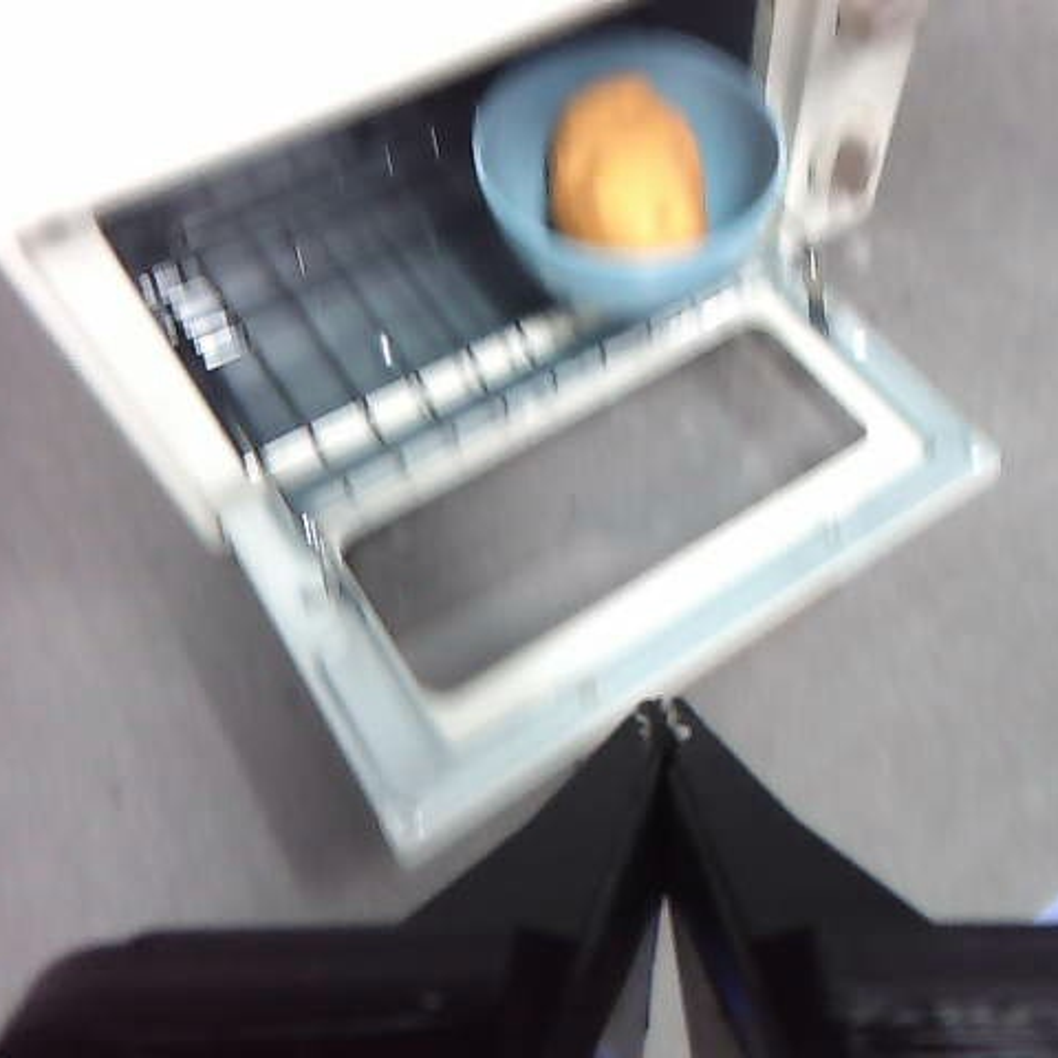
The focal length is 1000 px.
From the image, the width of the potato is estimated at 63 millimetres.
